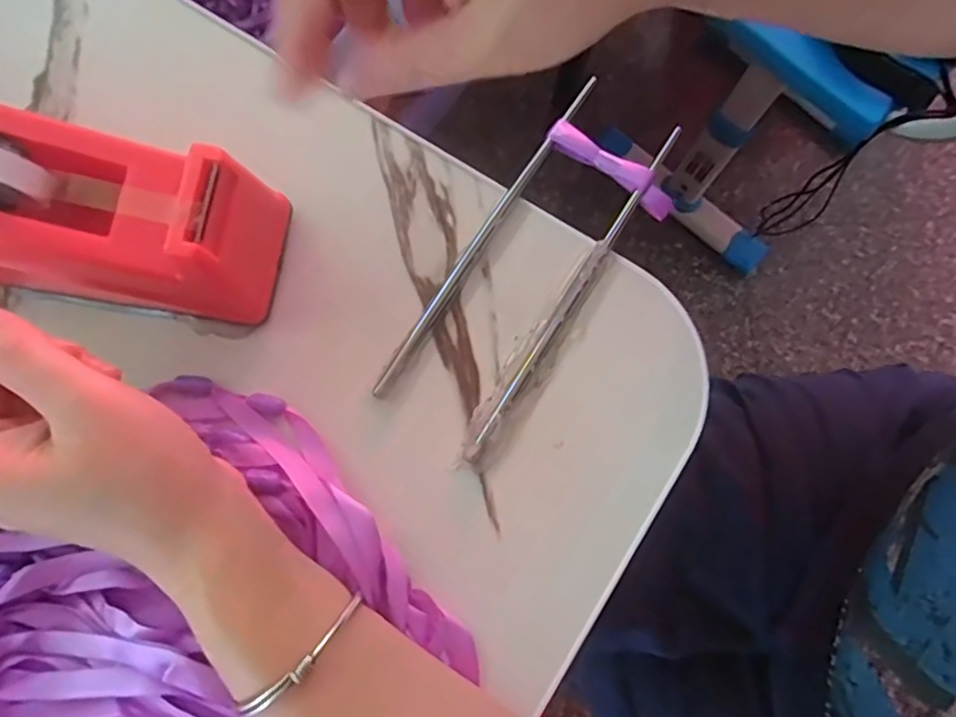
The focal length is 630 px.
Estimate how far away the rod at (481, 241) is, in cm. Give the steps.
Endpoints: (593, 77), (375, 397)
True span ≈ 18.1 cm
Apparent span = √((593 - 375)² + (397 - 77)²) = 387 px
Distance = focal length × true span / apparent span = 630 × 18.1 / 387 = 29.5 cm
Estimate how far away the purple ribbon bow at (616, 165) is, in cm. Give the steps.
Endpoints: (555, 124), (673, 209)
True span ≈ 7.0 cm
Apparent span = √((673 - 555)² + (209 - 124)²) = 145 px
Distance = focal length × true span / apparent span = 630 × 7.0 / 145 = 30.4 cm
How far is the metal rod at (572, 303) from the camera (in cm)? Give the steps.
Endpoints: (678, 136), (464, 455)
True span ≈ 17.5 cm
Apparent span = √((678 - 464)² + (455 - 136)²) = 384 px
Distance = focal length × true span / apparent span = 630 × 17.5 / 384 = 28.7 cm
